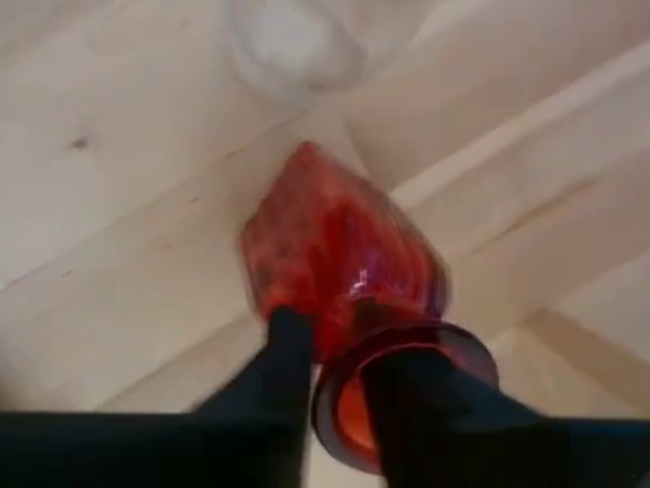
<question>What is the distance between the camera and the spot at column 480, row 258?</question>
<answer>Roughly 20 centimeters.</answer>
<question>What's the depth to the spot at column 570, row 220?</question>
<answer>Roughly 20 centimeters.</answer>
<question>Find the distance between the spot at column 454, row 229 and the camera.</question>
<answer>Roughly 19 centimeters.</answer>
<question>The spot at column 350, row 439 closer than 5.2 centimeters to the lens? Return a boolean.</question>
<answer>False</answer>
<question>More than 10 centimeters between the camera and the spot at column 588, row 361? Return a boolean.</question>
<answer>True</answer>
